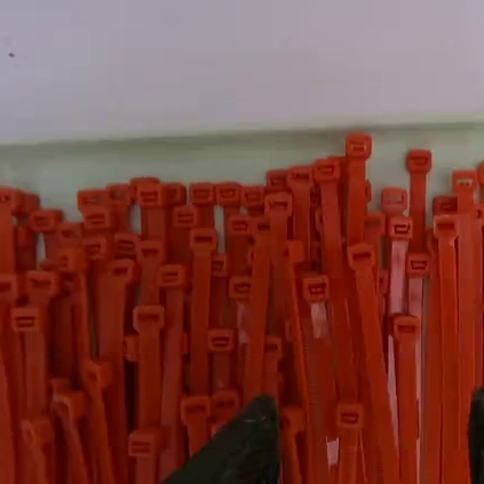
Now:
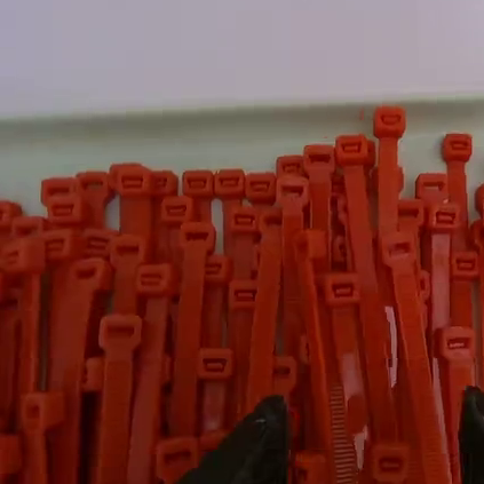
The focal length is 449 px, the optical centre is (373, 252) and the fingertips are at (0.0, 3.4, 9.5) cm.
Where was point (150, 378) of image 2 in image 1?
[173, 351]
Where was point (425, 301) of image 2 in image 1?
[383, 294]
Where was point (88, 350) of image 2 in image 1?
[126, 330]
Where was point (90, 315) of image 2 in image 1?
[125, 303]
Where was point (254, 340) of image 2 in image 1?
[250, 324]
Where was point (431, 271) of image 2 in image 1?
[390, 270]
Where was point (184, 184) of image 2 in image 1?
[191, 195]
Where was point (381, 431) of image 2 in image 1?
[344, 392]
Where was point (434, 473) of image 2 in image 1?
[383, 423]
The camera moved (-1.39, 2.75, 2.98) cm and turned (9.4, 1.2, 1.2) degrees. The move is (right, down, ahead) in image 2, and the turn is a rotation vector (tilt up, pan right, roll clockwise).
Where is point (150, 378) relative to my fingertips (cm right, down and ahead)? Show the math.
In image 1: (173, 351)
Lens distortion: small
With the camera's turn undone = (173, 351) rotated by (-9.4, -1.2, -1.2) degrees = (154, 438)
Parallax in y = 438 - 378 = 60 px
Pixels from centre = 438 - 252 = 186 px
Depth = (focal length * move down - pixels from centre * move ahead) / parallax = (449 * 2.75 - 186 * 2.98) / 60 = (1234.75 - 554.28) / 60 = 680.47 / 60 = 11.3 cm
Right of the camera = (x - centre x) * depth / focal length = (150 - 373) * 11.3 / 449 = -5.6 cm
Down from the camera = (y - centre y) * depth / focal length = (378 - 252) * 11.3 / 449 = 3.2 cm
Offset = (right, down, depth) - fingertips = (-5.6, 3.2, 11.3) - (0.0, 3.4, 9.5) = (-5.6, -0.2, 1.8) cm
Is that point where the fingertips would close? no
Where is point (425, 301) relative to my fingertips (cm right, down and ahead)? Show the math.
In image 1: (383, 294)
Lens distortion: small
With the camera's turn undone = (383, 294) rotated by (-9.4, -1.2, -1.2) degrees = (375, 370)
Parallax in y = 370 - 301 = 69 px
Pixels from centre = 370 - 252 = 118 px
Depth = (focal length * move down - pixels from centre * move ahead) / parallax = (449 * 2.75 - 118 * 2.98) / 69 = (1234.75 - 351.64) / 69 = 883.11 / 69 = 12.8 cm
Right of the camera = (x - centre x) * depth / focal length = (425 - 373) * 12.8 / 449 = 1.5 cm
Down from the camera = (y - centre y) * depth / focal length = (301 - 252) * 12.8 / 449 = 1.4 cm
Offset = (right, down, depth) - fingertips = (1.5, 1.4, 12.8) - (0.0, 3.4, 9.5) = (1.5, -2.0, 3.3) cm
Is that point where the fingertips would close? no
